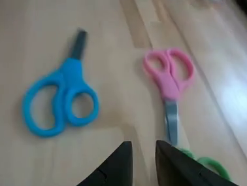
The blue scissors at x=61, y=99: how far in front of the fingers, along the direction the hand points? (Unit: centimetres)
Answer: About 7.8cm along the axis.
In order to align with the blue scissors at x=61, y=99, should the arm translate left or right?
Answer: I'd say left.
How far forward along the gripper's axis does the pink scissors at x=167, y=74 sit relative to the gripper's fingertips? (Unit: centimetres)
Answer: 12.7cm from the fingertips.
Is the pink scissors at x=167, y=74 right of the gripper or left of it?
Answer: Pretty sure it's right.
